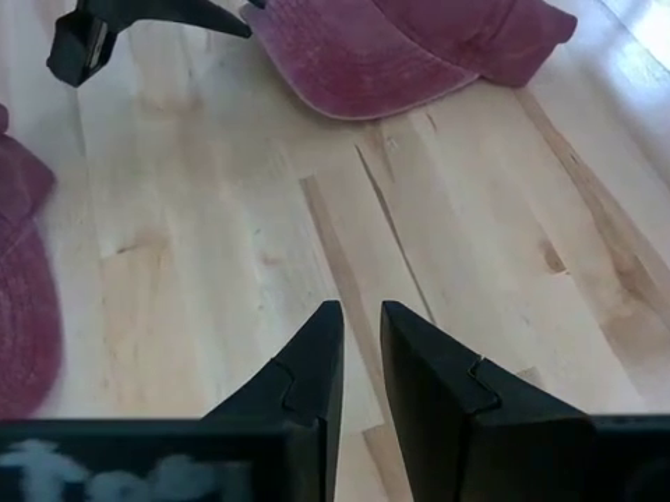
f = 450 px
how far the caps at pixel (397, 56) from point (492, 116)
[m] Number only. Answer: 0.077
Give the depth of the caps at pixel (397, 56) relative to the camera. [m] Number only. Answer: 0.293
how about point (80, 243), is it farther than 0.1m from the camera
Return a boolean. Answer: True
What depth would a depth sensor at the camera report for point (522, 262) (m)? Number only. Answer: 0.271
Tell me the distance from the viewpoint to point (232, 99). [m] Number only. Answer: 0.319
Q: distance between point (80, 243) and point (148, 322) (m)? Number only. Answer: 0.072
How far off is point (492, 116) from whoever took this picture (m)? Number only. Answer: 0.311
